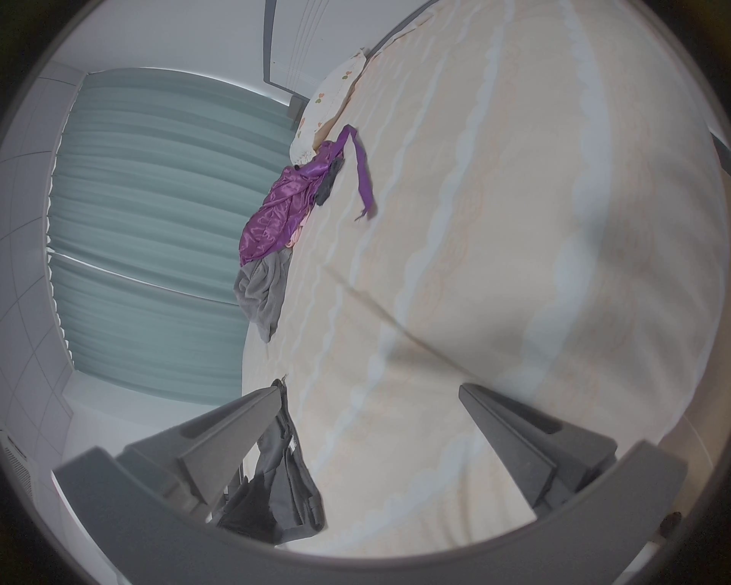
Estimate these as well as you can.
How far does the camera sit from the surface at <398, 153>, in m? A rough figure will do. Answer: 0.17 m
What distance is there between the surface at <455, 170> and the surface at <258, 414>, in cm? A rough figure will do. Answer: 17 cm
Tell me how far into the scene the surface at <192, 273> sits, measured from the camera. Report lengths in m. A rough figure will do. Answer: 1.32 m
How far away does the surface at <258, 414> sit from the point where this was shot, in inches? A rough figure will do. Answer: 3 in
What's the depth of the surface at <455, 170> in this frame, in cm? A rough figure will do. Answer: 11 cm
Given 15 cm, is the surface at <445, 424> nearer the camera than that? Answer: yes
